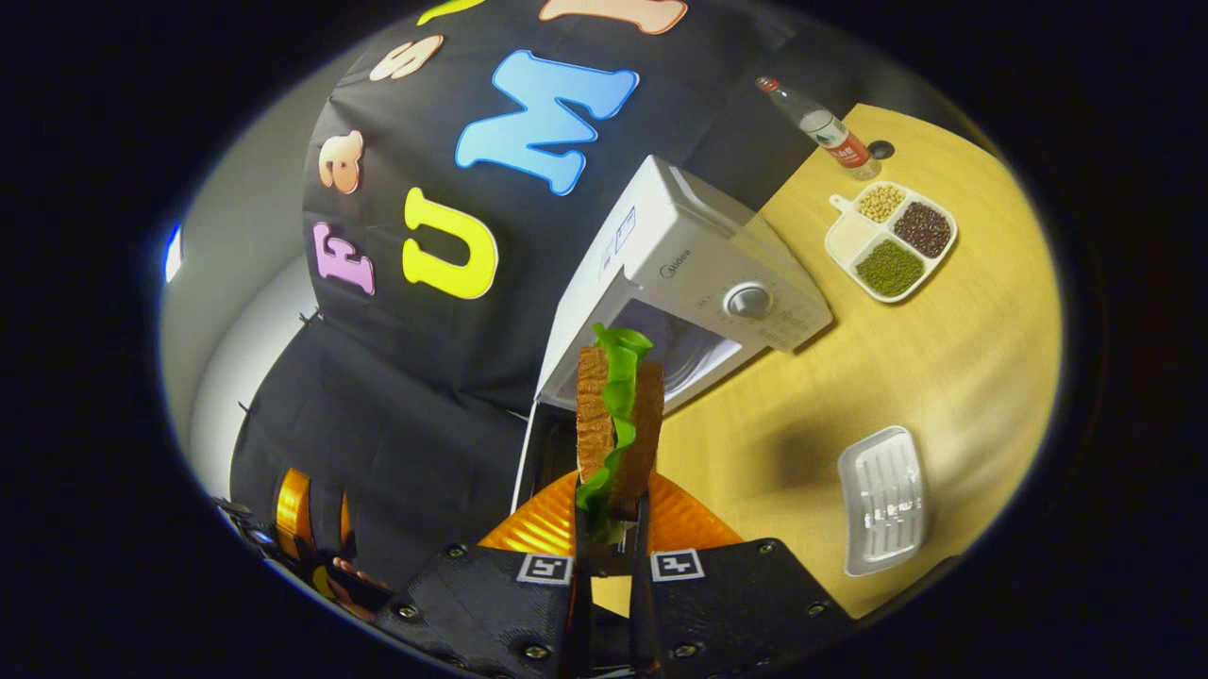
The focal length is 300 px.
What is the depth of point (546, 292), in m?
0.71
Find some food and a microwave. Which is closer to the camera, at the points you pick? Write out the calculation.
Food: at (618, 418), depth ~ 10.7 cm
Microwave: at (690, 276), depth ~ 25.1 cm
Compare the depths: 10.7 < 25.1
Closer: food
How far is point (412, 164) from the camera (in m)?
0.46
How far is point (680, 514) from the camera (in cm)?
9.0
